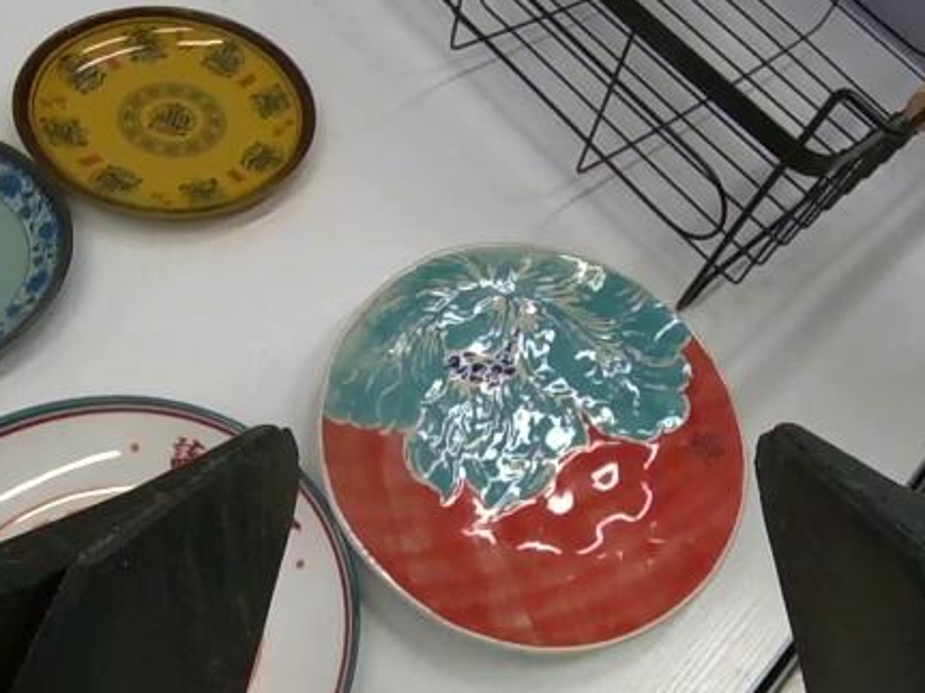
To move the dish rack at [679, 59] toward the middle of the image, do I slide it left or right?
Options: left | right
left
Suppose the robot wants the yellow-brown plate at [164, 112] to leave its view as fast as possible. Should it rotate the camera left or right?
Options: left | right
right
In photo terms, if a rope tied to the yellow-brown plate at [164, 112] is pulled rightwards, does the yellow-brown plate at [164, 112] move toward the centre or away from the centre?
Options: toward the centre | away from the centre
toward the centre
